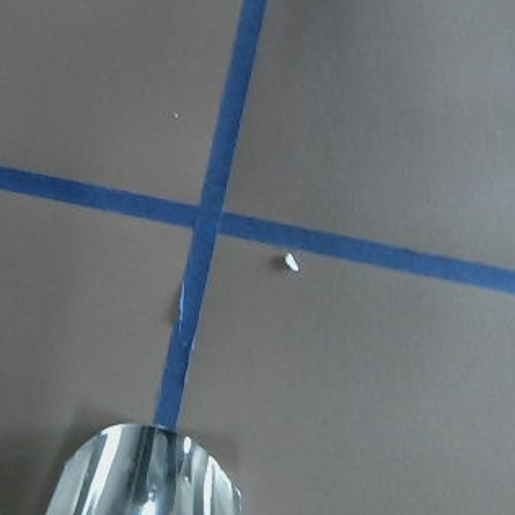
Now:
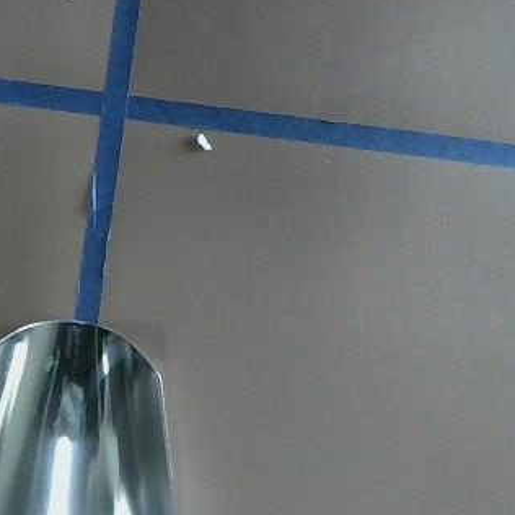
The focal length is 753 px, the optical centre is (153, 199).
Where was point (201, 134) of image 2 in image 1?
[289, 254]
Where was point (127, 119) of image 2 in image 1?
[219, 234]
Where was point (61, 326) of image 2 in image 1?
[143, 430]
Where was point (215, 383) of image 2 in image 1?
[285, 496]
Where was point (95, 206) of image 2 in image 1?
[182, 315]
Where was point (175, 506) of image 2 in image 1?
out of view
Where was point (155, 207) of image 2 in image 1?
[240, 321]
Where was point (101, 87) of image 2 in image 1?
[197, 201]
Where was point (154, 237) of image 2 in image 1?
[236, 349]
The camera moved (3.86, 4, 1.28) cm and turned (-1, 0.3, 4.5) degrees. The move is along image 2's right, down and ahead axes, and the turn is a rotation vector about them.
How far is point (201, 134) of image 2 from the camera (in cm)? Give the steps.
Same point in image 1: (289, 254)
Lens distortion: small
With the camera's turn undone = (289, 254) rotated by (1, -0.3, -4.5) degrees = (288, 230)
Shift in y = 230 - 134 = 96 px
Pixels from centre = 230 - 199 = 31 px
Depth = (focal length * move down - pixels from centre * move ahead) / shift = (753 * 4 - 31 * 1.28) / 96 = (3012 - 39.68) / 96 = 2972.32 / 96 = 31.0 cm
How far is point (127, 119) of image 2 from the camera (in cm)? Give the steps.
Same point in image 1: (219, 234)
Lens distortion: small
With the camera's turn undone = (219, 234) rotated by (1, -0.3, -4.5) degrees = (217, 216)
Shift in y = 216 - 119 = 97 px
Pixels from centre = 216 - 199 = 17 px
Depth = (focal length * move down - pixels from centre * move ahead) / shift = (753 * 4 - 17 * 1.28) / 97 = (3012 - 21.76) / 97 = 2990.24 / 97 = 30.8 cm
